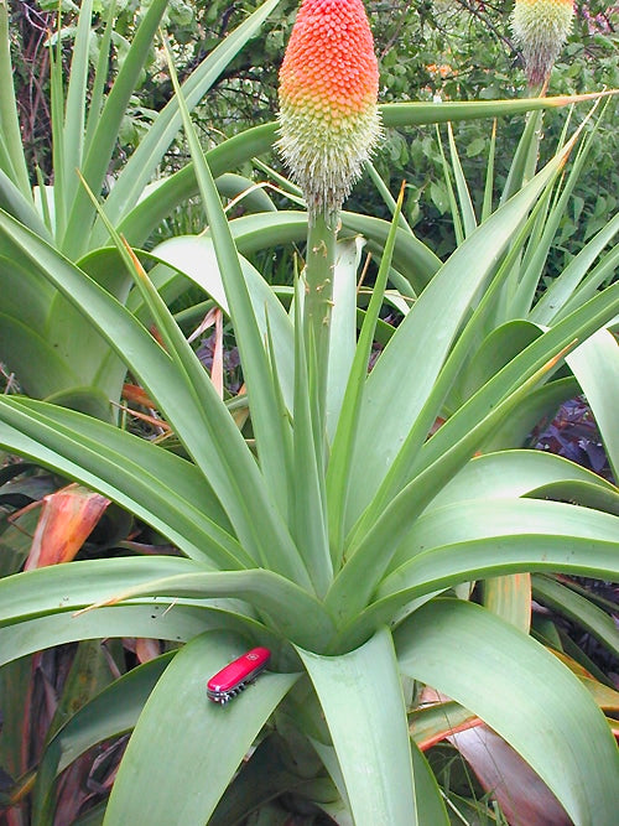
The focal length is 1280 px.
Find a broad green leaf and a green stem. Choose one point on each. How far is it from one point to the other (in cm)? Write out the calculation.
Broad green leaf: pixel (244, 336), depth ≈ 151.4 cm
Green stem: pixel (318, 305), depth ≈ 144.6 cm
Offset across the image ≈ 9.3 cm
Depth offset = 151.4 - 144.6 = 6.8 cm
Total distance = √(offset across the image² + depth offset²) = √(9.3² + 6.8²) = 11.5 cm
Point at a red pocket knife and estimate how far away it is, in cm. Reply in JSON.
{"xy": [238, 675], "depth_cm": 137.5}
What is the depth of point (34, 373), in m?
1.986
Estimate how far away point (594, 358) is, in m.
1.858
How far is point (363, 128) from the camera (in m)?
1.375
